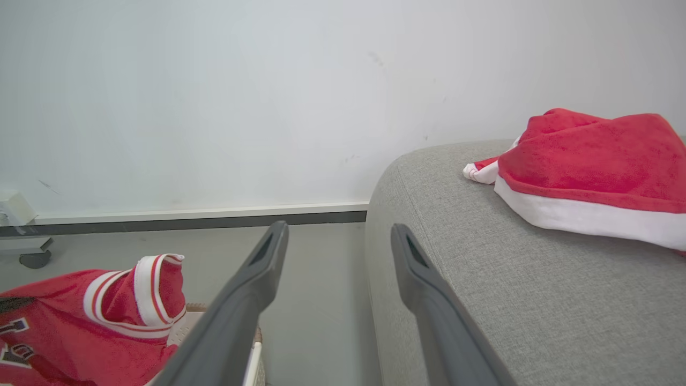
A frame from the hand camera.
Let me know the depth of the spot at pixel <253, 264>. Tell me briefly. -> It's about 8.6 centimeters away.
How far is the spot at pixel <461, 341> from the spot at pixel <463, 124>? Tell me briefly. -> Somewhere around 66.0 centimeters.
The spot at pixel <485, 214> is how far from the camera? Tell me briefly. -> It's 25.4 centimeters away.
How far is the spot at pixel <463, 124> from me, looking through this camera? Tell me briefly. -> Estimated at 61.6 centimeters.
